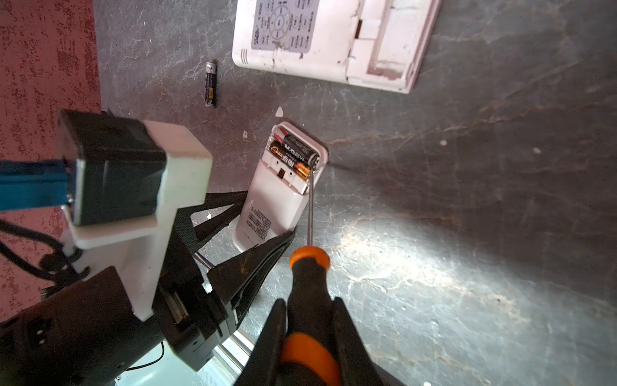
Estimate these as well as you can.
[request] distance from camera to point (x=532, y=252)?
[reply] 10.8 cm
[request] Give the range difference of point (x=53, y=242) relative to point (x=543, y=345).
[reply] -2.6 cm
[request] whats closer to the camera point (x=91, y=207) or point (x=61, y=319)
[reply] Point (x=91, y=207)
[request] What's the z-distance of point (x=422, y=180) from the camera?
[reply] 13.2 cm
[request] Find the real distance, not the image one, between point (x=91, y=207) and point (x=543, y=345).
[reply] 20.9 cm
